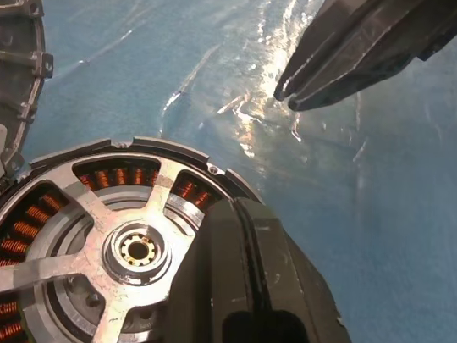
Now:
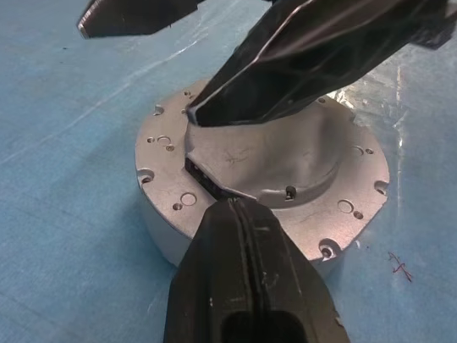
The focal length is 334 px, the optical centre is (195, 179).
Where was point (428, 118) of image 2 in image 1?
[388, 147]
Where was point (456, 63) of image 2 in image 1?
[416, 76]
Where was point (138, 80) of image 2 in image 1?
[57, 89]
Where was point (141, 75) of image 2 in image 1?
[62, 82]
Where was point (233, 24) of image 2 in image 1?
[181, 11]
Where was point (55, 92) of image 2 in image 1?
out of view
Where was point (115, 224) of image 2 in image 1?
hidden
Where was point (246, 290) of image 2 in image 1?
on the gripper
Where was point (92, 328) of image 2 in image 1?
out of view
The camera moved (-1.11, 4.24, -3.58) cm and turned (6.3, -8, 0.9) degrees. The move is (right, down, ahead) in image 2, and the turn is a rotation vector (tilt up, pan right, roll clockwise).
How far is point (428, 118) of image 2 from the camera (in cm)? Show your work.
Match in image 1: (388, 147)
Lens distortion: small
Corrected for the turn = (388, 147) rotated by (-6.3, 8, -0.9) degrees = (455, 179)
Disparity in y = 179 - 118 = 61 px
Pixels from centre = 179 - 179 = 0 px
Depth = (focal length * move down - pixels from centre * move ahead) / disparity = (334 * 4.24 - 0 * (-3.58)) / 61 = (1416.16 - 0) / 61 = 1416.16 / 61 = 23.2 cm
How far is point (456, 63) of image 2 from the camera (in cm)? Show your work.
Match in image 1: (416, 76)
Lens distortion: too large to triangulate
Depth by eye ≈ 28.8 cm
